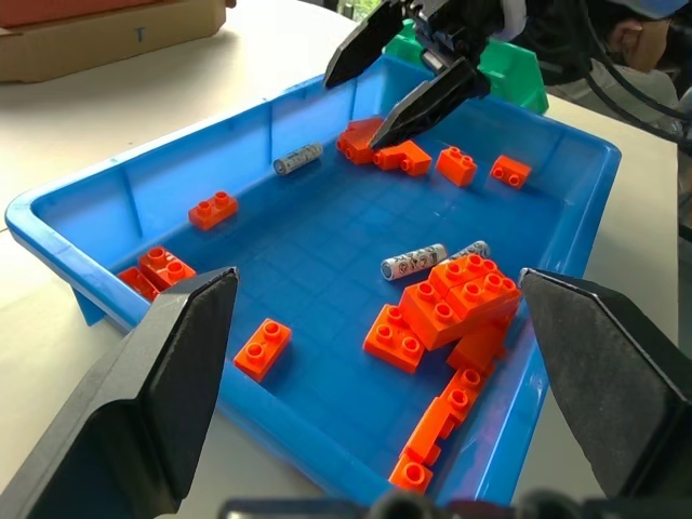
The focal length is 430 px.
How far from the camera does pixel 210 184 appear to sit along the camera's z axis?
0.889 ft

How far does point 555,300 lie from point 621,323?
0.019 meters

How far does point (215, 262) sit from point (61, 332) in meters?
0.084

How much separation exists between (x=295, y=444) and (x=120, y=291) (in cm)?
8.6

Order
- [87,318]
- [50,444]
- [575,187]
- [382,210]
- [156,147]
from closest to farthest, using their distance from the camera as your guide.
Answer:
[50,444] → [87,318] → [156,147] → [382,210] → [575,187]

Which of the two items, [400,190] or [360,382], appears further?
[400,190]

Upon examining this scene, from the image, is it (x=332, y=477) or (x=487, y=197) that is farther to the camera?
(x=487, y=197)

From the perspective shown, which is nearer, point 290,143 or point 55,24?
point 290,143

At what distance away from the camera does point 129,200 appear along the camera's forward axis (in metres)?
0.226

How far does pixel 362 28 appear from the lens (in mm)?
302

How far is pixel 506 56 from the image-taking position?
0.448 metres

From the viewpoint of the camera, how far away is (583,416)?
74 millimetres

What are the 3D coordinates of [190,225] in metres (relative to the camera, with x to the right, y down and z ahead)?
(-0.095, -0.020, 0.267)

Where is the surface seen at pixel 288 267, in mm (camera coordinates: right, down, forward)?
(-33, 6, 257)

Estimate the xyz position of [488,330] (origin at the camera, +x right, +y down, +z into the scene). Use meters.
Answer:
(0.077, 0.039, 0.227)

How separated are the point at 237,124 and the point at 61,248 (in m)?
0.136

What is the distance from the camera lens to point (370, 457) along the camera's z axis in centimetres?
18.3

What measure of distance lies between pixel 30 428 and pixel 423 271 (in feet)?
0.695

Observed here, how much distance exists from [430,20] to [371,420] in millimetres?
239

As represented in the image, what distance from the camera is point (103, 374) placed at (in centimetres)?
6.2

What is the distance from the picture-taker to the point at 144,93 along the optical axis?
1.290 feet

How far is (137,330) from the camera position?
70 millimetres

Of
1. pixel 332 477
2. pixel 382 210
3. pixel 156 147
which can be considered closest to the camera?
pixel 332 477
